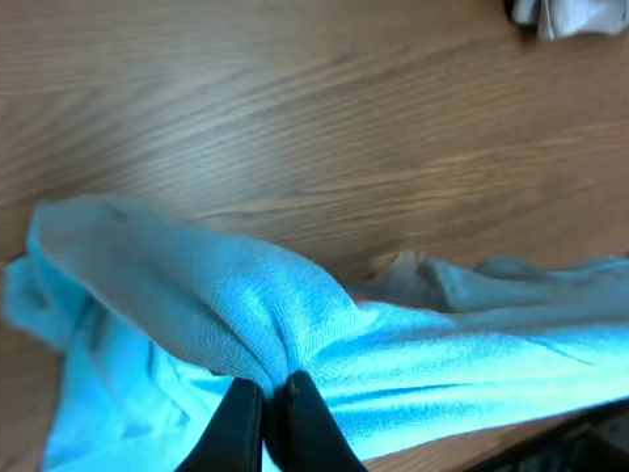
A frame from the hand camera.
### Pixel (22, 376): more than 0.48 meters from the lens or not? True or false?
false

### what depth is pixel (349, 251) at
0.439 meters

### Find the distance between pixel (22, 376) and pixel (469, 207).
0.470 meters

### Camera-to-pixel (197, 169) range?
0.373 meters

### distance camera pixel (469, 207)
0.494 meters

### Using depth, how far is pixel (552, 20) from pixel (87, 420)?
0.586 meters

### Depth of pixel (274, 154) from the viewer?
0.400 meters

